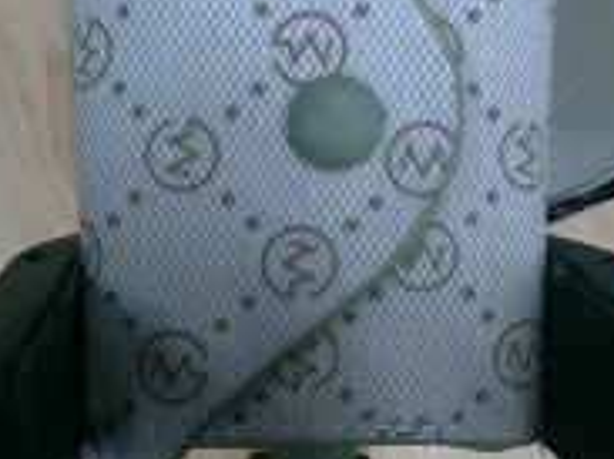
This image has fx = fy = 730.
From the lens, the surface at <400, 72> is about 8.1 cm away.
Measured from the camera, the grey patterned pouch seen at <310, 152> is 8.1 cm away.
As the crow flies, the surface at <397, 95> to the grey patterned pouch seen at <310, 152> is 1.1 cm.
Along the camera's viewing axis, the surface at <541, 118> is 8.6 cm out.
